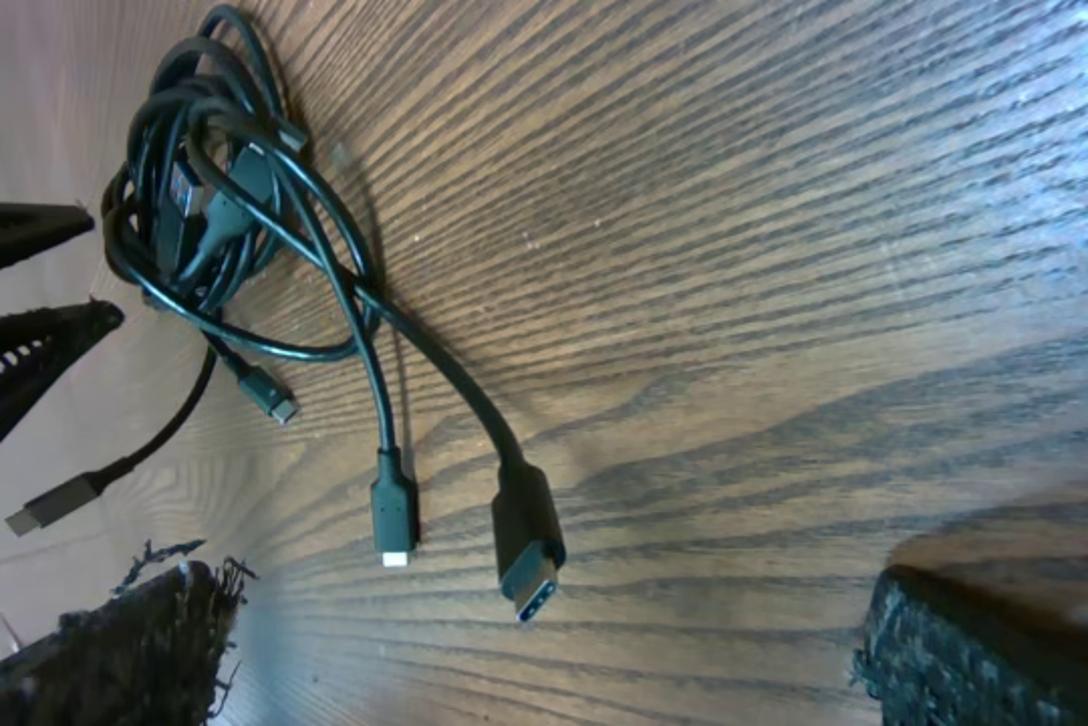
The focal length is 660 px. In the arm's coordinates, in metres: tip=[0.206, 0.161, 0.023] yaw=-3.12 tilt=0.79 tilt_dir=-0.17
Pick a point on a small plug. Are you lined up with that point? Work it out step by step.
Small plug: pixel (393, 493)
Where the gripper would land if lowered vertically: (697, 509)
Gap right in the image ≈ -0.100 m
Gap up in the image ≈ -0.033 m (as if seen from straight overhead; perspective puts the point's pixel above the landing spot)
Image right, in the arm's axes = (cos(yaw), sin(yaw)) = (cos(-3.12), sin(-3.12)) = (-1.000, -0.022)
Image up, in the arm's axes = (-sin(yaw), cos(yaw)) = (0.022, -1.000)
Move = gap right × image right + gap up × image up = -0.100 × (-1.000, -0.022) + (-0.033) × (0.022, -1.000) = (0.099, 0.035) m
Goal = tip + move = (0.206, 0.161) + (0.099, 0.035) = (0.305, 0.196) m
Distance to move = √(0.099² + 0.035²) = 0.105 m
Lined up (within 0.02 m)? 0.105 ≥ 0.02, so no
